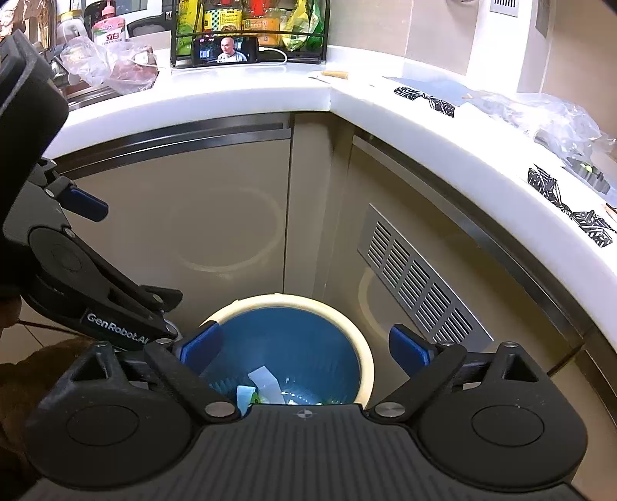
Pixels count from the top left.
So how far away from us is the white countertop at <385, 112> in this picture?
26.6 centimetres

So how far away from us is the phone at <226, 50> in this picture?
54.8 centimetres

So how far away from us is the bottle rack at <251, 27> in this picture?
54.6 centimetres

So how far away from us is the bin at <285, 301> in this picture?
51.2 centimetres

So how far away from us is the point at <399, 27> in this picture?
43.7 centimetres

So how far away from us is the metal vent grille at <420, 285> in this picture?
31.7 centimetres

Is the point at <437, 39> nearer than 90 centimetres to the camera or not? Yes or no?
Yes

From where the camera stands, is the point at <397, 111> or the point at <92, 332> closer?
The point at <92, 332>

